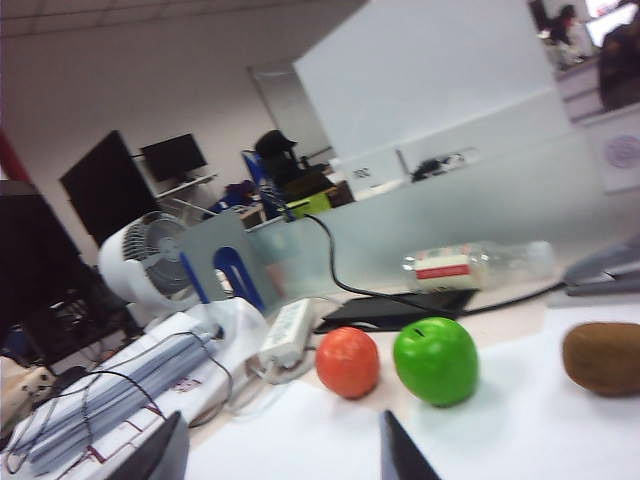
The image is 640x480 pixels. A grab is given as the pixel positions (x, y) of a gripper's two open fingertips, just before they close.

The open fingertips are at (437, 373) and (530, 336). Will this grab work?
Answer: No

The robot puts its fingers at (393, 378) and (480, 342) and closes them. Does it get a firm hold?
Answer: Yes

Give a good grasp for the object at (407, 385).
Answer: [[393, 376], [479, 341]]

